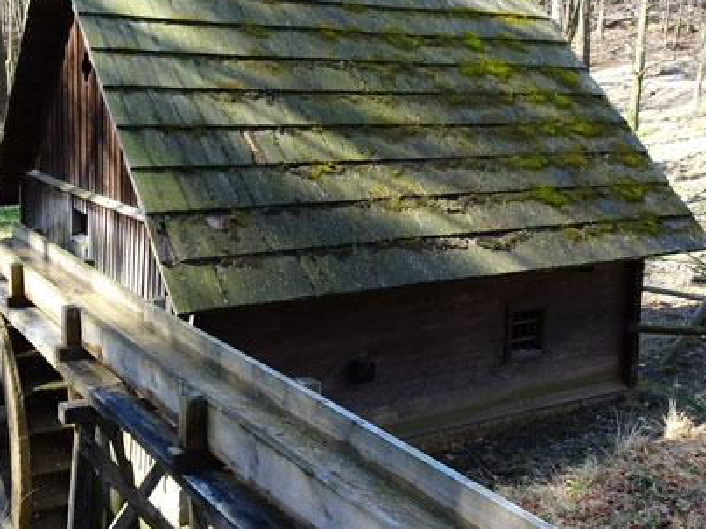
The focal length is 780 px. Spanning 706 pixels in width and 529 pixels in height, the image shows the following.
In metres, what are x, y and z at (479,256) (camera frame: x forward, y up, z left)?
(8.29, 0.09, -1.28)

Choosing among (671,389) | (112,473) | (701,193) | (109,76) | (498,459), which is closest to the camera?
(112,473)

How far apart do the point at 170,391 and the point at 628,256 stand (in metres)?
6.72

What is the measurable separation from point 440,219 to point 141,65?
3.47 meters

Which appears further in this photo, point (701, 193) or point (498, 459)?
point (701, 193)

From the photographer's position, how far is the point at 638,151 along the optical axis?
10669 mm

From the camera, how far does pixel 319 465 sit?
10.1ft

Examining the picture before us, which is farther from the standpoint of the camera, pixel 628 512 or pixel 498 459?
pixel 498 459

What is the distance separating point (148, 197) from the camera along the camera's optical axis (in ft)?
21.9

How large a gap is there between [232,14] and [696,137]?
21157mm

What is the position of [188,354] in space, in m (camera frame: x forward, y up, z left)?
(4.59, -0.54, 0.99)

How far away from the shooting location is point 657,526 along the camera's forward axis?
22.8 feet

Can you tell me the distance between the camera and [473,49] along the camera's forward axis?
10.5 metres

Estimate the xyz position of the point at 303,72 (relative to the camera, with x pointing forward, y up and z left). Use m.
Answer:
(8.66, 2.16, 0.55)

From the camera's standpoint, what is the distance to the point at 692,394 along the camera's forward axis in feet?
34.8

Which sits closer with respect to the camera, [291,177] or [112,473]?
[112,473]

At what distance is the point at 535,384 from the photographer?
9815 millimetres

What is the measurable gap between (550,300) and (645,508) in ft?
9.86

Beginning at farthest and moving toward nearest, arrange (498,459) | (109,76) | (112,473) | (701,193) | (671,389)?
(701,193)
(671,389)
(498,459)
(109,76)
(112,473)

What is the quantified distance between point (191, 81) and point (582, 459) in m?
5.79

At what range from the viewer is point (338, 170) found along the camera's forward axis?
316 inches

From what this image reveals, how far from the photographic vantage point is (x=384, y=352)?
332 inches

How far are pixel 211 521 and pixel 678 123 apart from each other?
28363 mm
